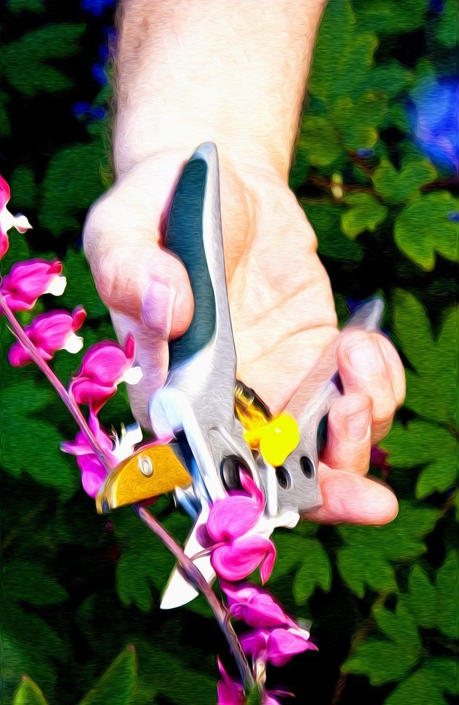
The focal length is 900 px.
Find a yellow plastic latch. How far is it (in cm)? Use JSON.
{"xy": [275, 438], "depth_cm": 39.2}
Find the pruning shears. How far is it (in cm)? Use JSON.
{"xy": [219, 400], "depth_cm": 38.9}
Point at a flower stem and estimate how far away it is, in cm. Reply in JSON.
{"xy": [206, 592], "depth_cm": 39.0}
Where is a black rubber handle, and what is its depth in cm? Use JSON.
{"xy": [191, 258], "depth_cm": 38.7}
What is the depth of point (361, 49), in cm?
40.2
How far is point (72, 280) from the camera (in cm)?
39.8
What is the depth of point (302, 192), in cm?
40.3
